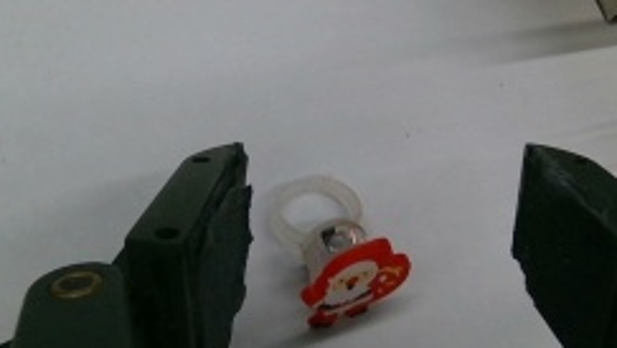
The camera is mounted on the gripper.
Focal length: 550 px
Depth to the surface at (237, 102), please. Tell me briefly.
Close to 14.2 cm.
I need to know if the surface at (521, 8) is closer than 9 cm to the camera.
no
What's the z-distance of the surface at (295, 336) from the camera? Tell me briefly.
Estimated at 12.1 cm.
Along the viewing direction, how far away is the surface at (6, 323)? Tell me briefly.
That's 11.2 cm.
